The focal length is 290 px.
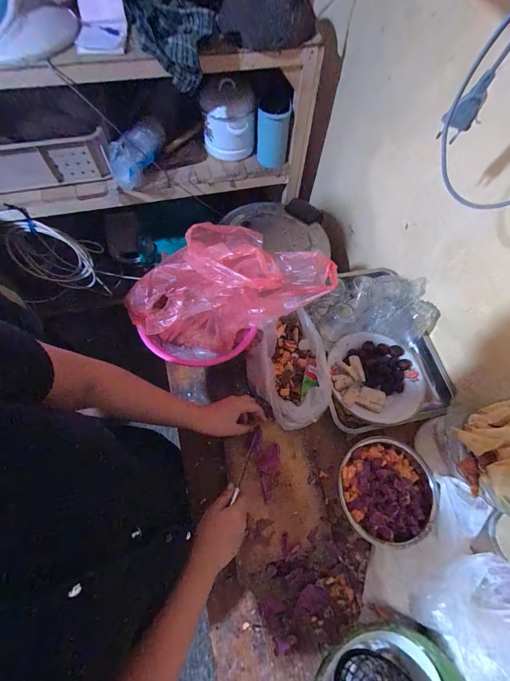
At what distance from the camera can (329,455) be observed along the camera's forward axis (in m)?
0.608

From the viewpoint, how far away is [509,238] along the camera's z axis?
19.38 inches

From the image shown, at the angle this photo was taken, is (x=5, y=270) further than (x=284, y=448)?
Yes

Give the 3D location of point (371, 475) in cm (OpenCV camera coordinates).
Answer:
(20.4, 23.6, 50.5)

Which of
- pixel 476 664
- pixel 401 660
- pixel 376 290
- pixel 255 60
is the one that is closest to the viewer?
pixel 476 664

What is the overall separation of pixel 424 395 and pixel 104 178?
113.6 centimetres

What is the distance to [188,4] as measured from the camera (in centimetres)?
64.9

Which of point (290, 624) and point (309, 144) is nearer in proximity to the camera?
point (290, 624)

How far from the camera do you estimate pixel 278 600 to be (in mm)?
496

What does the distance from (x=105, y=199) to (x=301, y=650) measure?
124.8 cm

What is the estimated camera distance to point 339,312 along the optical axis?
685 millimetres

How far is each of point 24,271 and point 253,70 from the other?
111.7 cm

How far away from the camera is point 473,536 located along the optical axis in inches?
19.80

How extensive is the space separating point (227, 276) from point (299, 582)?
54.0 cm

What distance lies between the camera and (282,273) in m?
0.514

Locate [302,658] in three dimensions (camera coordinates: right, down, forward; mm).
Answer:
(77, 518, 473)

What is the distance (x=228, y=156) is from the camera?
1035 mm

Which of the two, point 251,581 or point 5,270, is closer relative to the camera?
point 251,581

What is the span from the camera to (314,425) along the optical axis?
2.017ft

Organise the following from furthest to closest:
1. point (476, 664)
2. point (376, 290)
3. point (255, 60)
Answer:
point (255, 60), point (376, 290), point (476, 664)

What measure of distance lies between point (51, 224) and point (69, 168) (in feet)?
0.762

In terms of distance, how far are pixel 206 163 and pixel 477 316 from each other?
0.978m

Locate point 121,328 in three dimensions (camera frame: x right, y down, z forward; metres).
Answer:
(-0.656, -0.061, 1.422)
